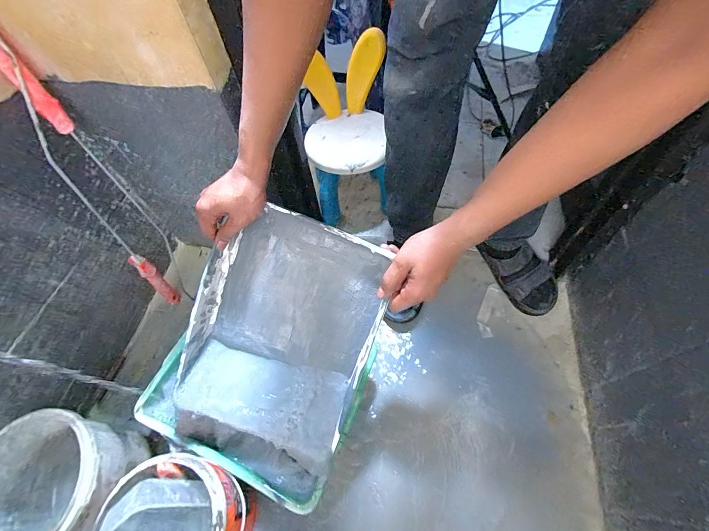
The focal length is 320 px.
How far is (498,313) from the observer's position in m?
0.768

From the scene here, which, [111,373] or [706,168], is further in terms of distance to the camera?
[111,373]

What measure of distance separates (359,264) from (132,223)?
2.068 feet

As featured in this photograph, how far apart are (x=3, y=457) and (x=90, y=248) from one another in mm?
386

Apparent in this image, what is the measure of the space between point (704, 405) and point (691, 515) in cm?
13.6

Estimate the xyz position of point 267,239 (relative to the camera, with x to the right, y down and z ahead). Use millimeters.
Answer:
(-135, -40, 501)

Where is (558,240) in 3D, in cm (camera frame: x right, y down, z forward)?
(50.8, -6.2, 80.1)

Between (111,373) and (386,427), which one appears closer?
(386,427)

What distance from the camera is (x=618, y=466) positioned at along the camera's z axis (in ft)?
1.777

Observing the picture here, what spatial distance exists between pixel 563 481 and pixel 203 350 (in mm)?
707

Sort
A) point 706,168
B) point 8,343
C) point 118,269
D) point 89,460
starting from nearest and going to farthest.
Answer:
point 706,168 → point 89,460 → point 8,343 → point 118,269

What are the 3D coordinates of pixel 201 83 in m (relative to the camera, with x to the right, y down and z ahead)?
(-0.224, -0.268, 0.473)

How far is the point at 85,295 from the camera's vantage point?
685mm

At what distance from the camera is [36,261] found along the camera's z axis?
0.589m

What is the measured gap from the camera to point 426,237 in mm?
409

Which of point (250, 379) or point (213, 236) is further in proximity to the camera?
point (250, 379)

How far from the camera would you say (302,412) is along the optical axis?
0.533 meters

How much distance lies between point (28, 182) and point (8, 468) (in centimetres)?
49.1

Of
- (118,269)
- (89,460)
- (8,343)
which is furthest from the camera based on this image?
(118,269)

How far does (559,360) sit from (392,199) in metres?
0.508

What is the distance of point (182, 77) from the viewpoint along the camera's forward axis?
47.0 centimetres

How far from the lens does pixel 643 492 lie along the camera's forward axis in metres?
0.483

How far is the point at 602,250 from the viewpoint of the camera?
64.1cm
